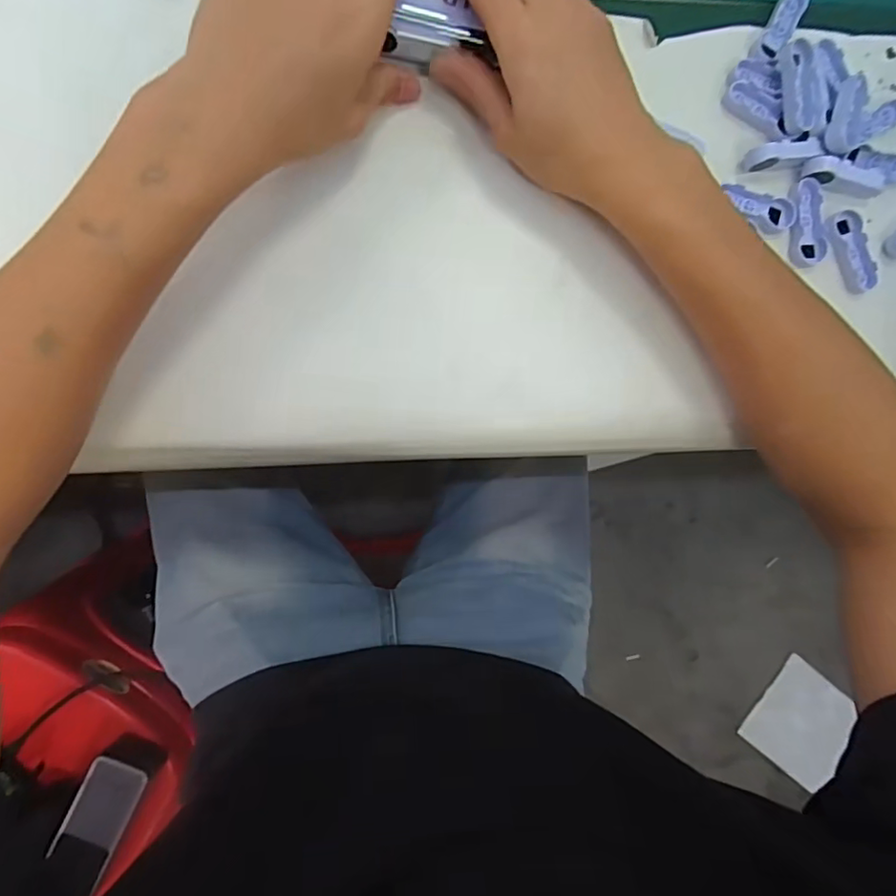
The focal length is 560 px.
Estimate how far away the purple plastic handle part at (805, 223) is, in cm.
34.0
